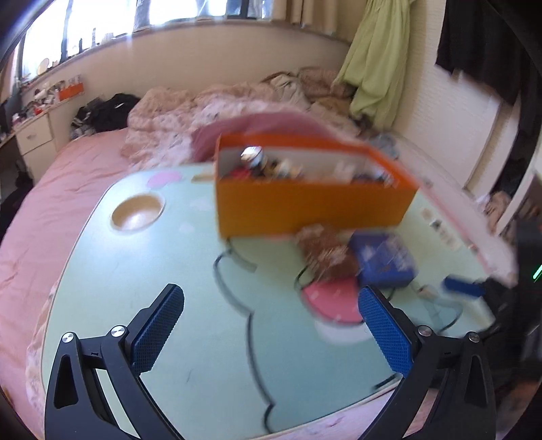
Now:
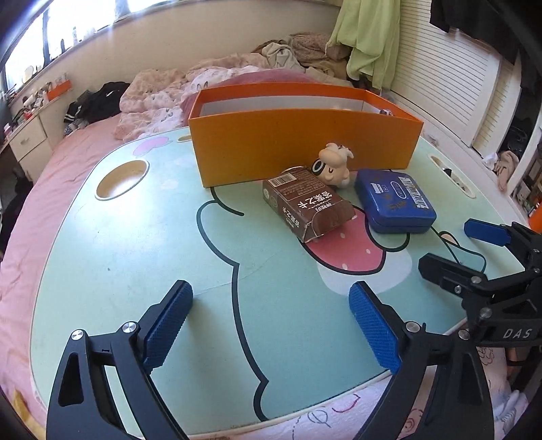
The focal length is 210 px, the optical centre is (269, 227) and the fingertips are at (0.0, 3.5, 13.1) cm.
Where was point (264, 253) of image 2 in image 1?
[273, 305]
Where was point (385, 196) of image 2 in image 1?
[374, 258]
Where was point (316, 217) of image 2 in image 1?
[318, 273]
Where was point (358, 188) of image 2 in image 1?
[353, 249]
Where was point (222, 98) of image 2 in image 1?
[237, 146]
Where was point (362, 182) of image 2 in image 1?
[357, 245]
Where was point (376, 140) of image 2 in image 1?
[372, 203]
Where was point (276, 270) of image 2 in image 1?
[282, 320]
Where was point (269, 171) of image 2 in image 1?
[280, 228]
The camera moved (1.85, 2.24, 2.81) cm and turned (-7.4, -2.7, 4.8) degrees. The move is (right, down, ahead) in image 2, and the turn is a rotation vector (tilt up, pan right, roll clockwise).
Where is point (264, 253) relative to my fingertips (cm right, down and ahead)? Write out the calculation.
In image 1: (273, 305)
Lens distortion: small
Corrected for the turn = (273, 305) rotated by (7.4, 2.7, -4.8) degrees = (288, 275)
Disparity in x = 288 - 264 = 24 px
Pixels from centre = 288 - 269 = 19 px
Depth = (focal length * move right - pixels from centre * move ahead) / disparity = (210 * 1.85 - 19 * 2.81) / 24 = (388.5 - 53.39) / 24 = 335.11 / 24 = 14.0 cm
Right of the camera = (x - centre x) * depth / focal length = (264 - 269) * 14.0 / 210 = -0.3 cm
Down from the camera = (y - centre y) * depth / focal length = (253 - 227) * 14.0 / 210 = 1.7 cm
From the fingertips = (right, down, depth) - fingertips = (-0.3, 1.7, 14.0) - (0.0, 3.5, 13.1) = (-0.3, -1.8, 0.9) cm
Between the fingers? maybe
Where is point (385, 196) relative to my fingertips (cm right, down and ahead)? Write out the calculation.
In image 1: (374, 258)
Lens distortion: too large to triangulate
Estimated depth ≈ 15.1 cm
Right of the camera ≈ 9.4 cm
Down from the camera ≈ -2.5 cm
From the fingertips = (right, down, depth) - fingertips = (9.4, -2.5, 15.1) - (0.0, 3.5, 13.1) = (9.4, -6.0, 2.0) cm
Between the fingers? no
